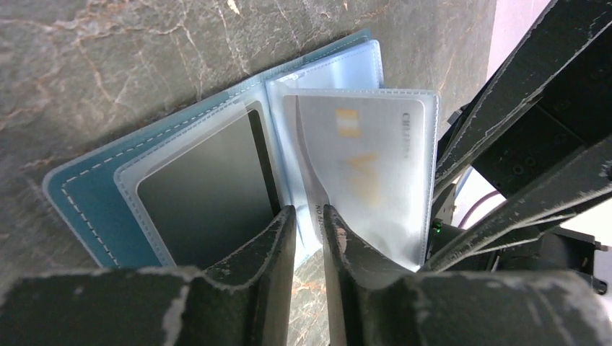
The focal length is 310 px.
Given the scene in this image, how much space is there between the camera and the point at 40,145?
74 millimetres

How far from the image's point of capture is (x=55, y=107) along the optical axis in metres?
0.075

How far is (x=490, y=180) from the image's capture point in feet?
0.583

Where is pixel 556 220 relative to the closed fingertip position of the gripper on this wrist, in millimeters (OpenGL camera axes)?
(123, -5, -2)

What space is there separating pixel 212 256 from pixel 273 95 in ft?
0.214

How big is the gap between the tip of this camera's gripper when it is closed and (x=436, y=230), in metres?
0.253

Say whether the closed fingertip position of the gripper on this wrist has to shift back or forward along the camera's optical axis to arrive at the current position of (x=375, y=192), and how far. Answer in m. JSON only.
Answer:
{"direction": "back", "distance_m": 0.019}

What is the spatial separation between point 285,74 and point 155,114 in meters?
0.052

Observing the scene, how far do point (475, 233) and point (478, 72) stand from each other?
38.0 centimetres

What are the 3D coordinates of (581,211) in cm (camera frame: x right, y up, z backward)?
(12.3, -1.7, -14.1)

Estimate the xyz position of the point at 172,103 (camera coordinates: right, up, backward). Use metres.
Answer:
(-0.044, 0.022, -0.098)

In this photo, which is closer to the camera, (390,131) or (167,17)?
(167,17)

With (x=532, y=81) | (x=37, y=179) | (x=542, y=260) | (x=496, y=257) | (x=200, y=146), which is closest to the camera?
(x=37, y=179)

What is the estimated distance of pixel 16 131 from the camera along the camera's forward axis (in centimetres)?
7.1

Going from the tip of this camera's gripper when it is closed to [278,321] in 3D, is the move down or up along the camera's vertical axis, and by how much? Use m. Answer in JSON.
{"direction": "down", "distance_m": 0.025}

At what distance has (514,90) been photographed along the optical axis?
12.6 centimetres

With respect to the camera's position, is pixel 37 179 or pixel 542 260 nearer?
pixel 37 179

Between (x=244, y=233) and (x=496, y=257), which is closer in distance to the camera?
(x=244, y=233)

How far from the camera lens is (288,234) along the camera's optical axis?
122 mm

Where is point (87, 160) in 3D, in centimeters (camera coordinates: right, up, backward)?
(-5.9, 0.4, -8.2)

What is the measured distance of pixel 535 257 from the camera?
28.1 cm

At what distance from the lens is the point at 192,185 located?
10.2 cm

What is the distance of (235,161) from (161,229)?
34mm

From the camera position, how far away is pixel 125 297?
0.104 ft

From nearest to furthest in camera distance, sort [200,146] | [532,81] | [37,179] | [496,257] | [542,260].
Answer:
[37,179]
[200,146]
[532,81]
[542,260]
[496,257]

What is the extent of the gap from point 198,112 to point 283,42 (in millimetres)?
49

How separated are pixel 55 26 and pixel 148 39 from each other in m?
0.021
